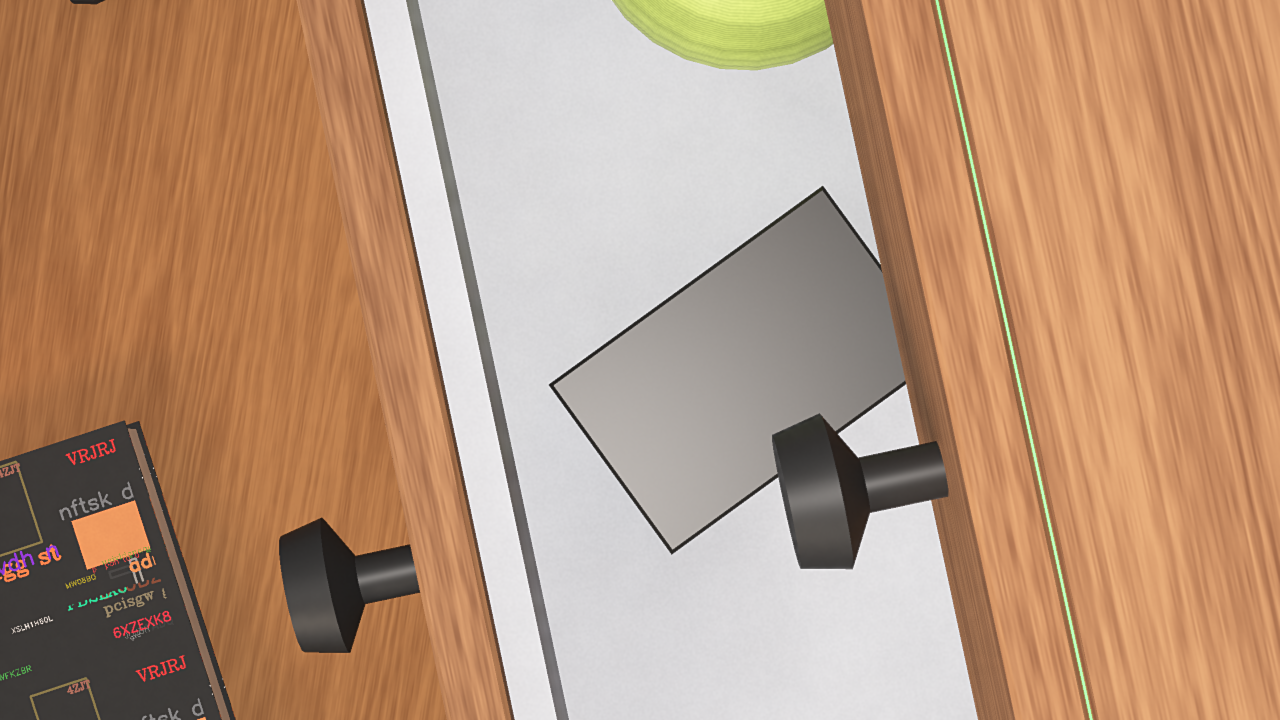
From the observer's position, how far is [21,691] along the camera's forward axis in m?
0.869

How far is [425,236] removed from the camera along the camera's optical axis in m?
0.592

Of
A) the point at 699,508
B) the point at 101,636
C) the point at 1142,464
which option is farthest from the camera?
the point at 101,636

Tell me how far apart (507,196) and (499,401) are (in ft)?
0.151

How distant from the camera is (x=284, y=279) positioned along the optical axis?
898 millimetres

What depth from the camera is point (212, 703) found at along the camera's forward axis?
2.851ft

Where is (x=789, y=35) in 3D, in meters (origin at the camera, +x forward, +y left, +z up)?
(0.599, -0.030, 0.064)

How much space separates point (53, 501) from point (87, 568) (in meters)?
0.022

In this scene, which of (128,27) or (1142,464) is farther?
(128,27)

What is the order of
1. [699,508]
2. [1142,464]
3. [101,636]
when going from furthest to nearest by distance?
[101,636] > [699,508] > [1142,464]

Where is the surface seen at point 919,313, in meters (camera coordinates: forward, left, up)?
(0.514, -0.047, 0.008)

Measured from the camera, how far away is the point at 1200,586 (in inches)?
19.18

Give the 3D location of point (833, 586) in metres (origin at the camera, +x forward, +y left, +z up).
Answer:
(0.645, -0.041, -0.048)

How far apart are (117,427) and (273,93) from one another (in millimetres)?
111

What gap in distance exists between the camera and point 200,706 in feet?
2.851

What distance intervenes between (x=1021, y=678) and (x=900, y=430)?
154mm

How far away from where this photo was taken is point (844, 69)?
0.557 m

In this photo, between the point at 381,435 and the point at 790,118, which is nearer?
the point at 790,118

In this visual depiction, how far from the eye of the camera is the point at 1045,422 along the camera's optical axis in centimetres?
48.8

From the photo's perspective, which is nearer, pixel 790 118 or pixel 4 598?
pixel 790 118

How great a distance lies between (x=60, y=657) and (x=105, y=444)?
6.2 centimetres

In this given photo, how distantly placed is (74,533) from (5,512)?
2.1cm

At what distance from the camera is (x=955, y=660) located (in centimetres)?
64.4
